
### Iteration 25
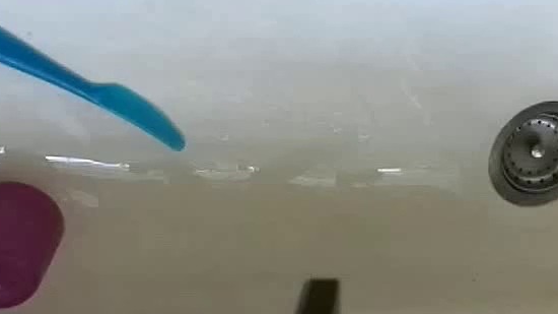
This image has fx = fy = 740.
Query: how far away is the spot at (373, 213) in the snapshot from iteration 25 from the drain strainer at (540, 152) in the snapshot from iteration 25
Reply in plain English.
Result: That's roughly 17.7cm.

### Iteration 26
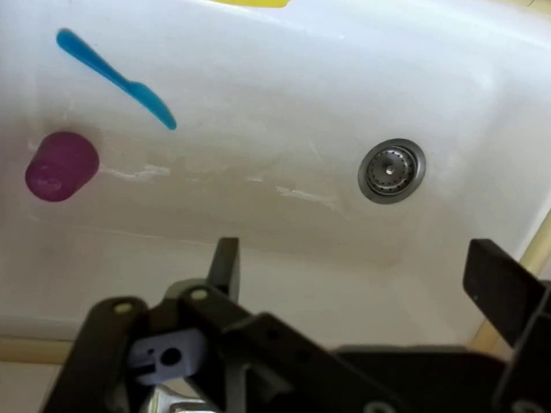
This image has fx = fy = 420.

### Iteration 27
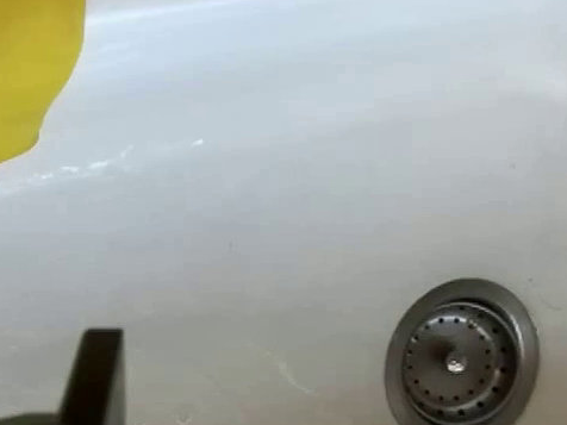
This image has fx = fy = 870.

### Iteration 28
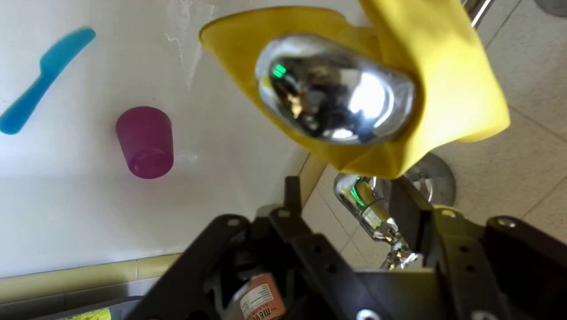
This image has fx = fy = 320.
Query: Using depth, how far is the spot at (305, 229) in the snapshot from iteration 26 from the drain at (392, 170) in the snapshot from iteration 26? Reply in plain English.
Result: Close to 16.9cm.
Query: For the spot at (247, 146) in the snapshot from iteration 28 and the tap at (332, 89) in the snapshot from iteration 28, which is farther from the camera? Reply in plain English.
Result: I'd go with the spot at (247, 146) in the snapshot from iteration 28.
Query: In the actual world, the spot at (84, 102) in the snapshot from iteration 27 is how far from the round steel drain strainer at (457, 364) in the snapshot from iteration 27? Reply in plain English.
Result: They're about 29.3cm apart.
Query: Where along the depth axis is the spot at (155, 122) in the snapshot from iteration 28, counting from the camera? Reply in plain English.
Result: Roughly 45.8cm from the viewpoint.
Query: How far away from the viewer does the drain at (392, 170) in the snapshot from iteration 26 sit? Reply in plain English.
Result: The depth is 67.6cm.
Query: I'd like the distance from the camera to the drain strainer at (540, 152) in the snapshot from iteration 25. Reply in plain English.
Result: 70.8cm from the camera.
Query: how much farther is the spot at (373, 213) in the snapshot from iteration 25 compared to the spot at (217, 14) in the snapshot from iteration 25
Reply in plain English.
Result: 10.2cm.
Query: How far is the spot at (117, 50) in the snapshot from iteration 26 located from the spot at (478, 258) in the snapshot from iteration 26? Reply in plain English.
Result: Somewhere around 50.5cm.
